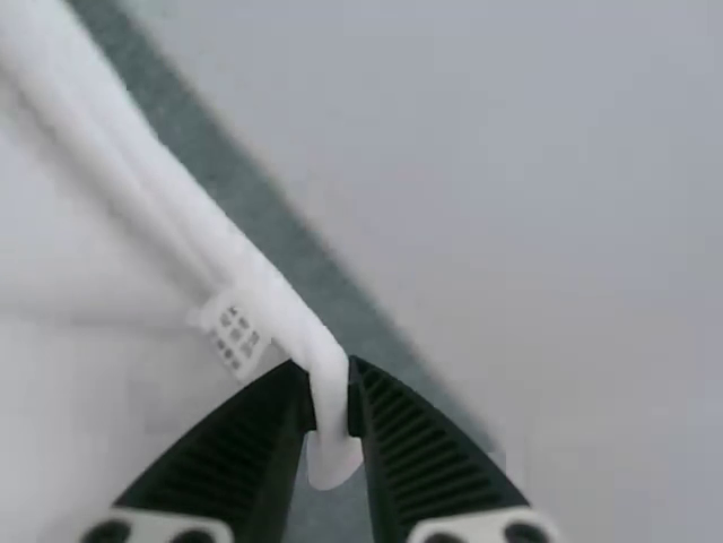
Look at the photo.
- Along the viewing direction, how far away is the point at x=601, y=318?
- About 45.0 cm.
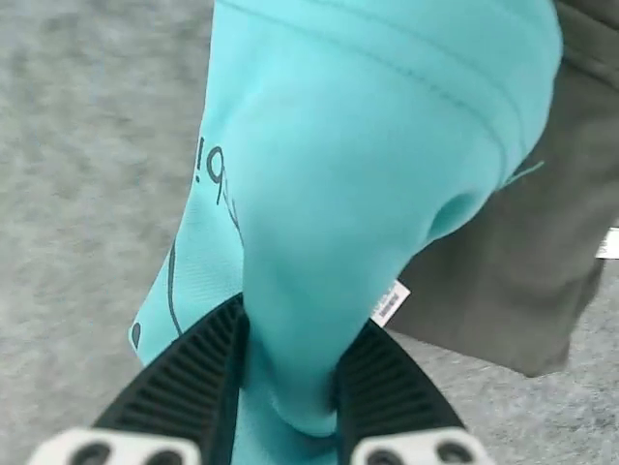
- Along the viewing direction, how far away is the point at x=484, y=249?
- About 21.0 cm.
